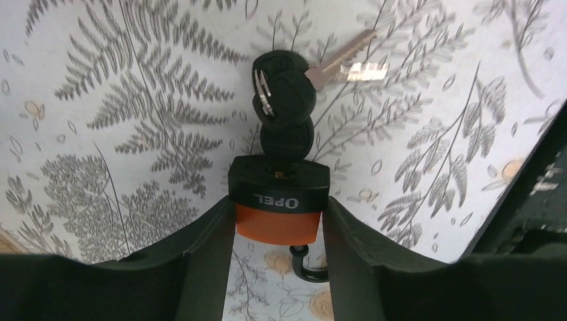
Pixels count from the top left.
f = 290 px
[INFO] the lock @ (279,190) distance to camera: 126 millimetres.
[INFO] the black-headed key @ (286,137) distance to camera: 125 millimetres.
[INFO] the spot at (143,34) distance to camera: 122 millimetres.
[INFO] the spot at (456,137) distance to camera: 125 millimetres.
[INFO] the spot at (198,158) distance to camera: 151 millimetres.
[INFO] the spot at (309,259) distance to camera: 177 millimetres.
